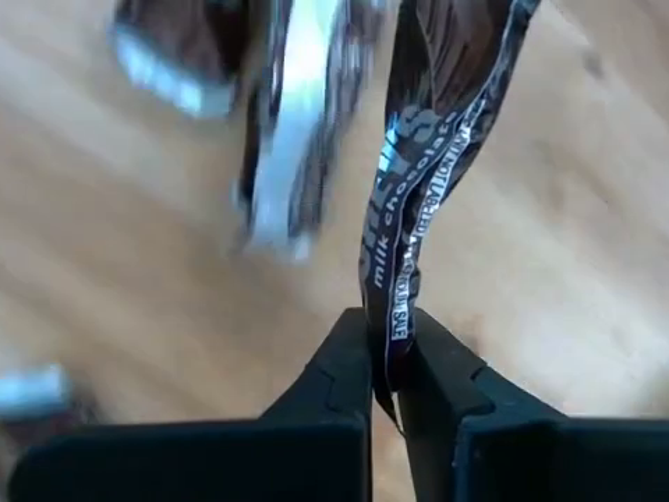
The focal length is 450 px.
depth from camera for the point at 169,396 Estimated at 14 cm.
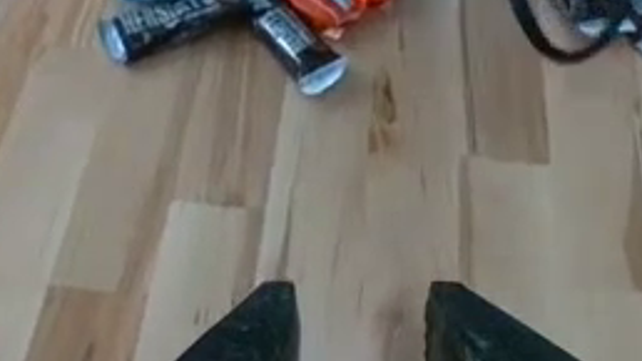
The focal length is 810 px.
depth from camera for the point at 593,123 Estimated at 41 cm.
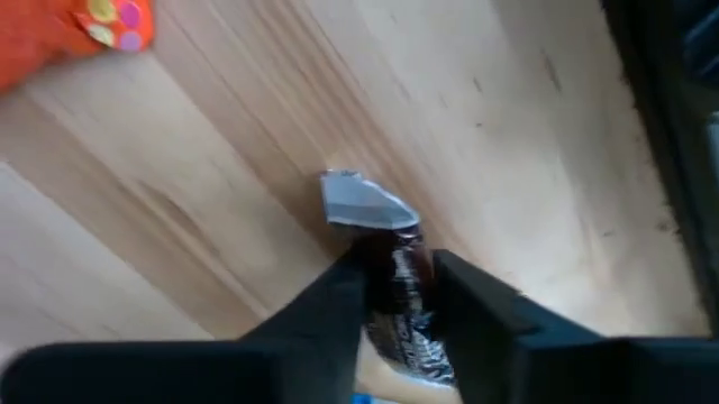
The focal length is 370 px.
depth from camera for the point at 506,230 Estimated at 11 cm.
